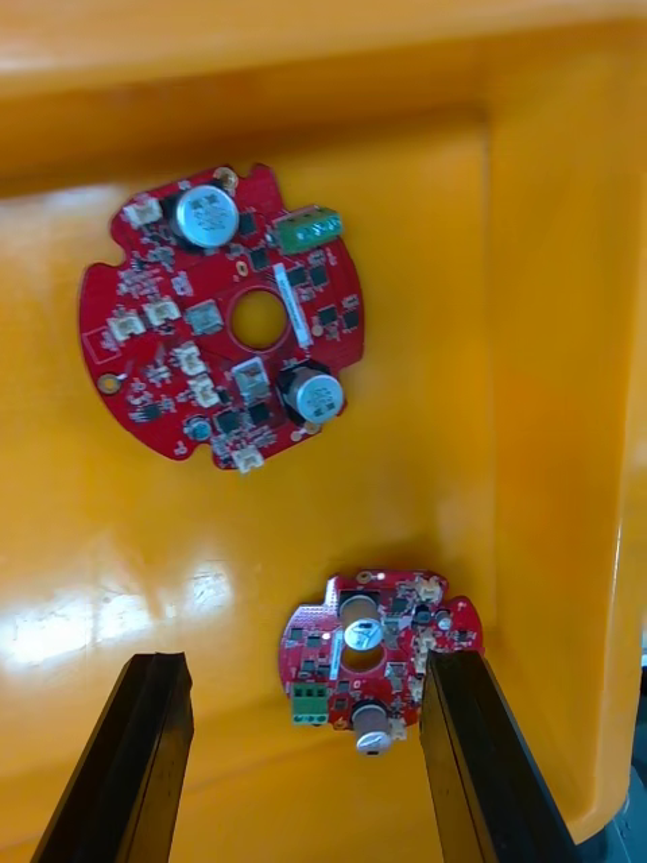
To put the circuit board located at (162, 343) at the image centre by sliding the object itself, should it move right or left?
right
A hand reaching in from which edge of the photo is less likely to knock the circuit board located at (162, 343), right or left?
right
